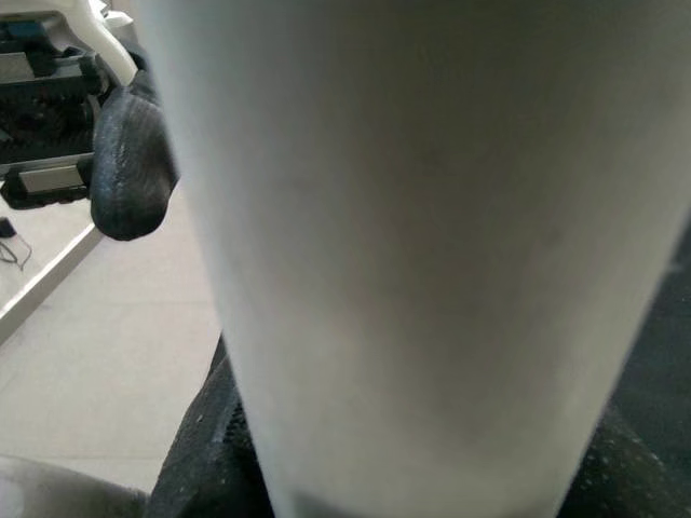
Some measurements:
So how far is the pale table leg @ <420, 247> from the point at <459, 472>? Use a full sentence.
The actual distance between the pale table leg @ <420, 247> and the point at <459, 472> is close to 3.6 cm.
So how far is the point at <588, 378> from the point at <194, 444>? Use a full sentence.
The actual distance between the point at <588, 378> and the point at <194, 444> is close to 5.5 cm.
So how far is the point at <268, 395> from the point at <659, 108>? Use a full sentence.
The actual distance between the point at <268, 395> and the point at <659, 108> is close to 5.6 cm.
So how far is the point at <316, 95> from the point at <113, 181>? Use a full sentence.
The actual distance between the point at <316, 95> and the point at <113, 181> is close to 8.6 cm.
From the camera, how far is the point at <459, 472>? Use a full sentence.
The z-distance from the camera to the point at <459, 472> is 6.2 cm.
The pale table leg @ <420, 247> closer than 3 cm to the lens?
no
